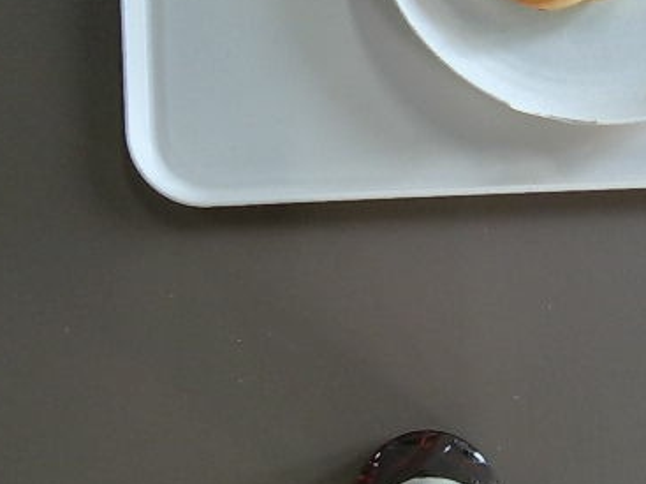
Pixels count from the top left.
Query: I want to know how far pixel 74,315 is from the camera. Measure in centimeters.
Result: Its depth is about 38 cm.
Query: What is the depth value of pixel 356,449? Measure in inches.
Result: The depth is 14 in.
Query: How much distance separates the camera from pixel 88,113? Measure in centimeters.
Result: Somewhere near 38 cm.
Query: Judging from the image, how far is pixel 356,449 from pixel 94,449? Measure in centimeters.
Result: Roughly 12 cm in a straight line.
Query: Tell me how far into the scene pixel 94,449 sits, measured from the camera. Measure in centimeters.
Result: About 37 cm.
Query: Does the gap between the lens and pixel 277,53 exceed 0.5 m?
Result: No
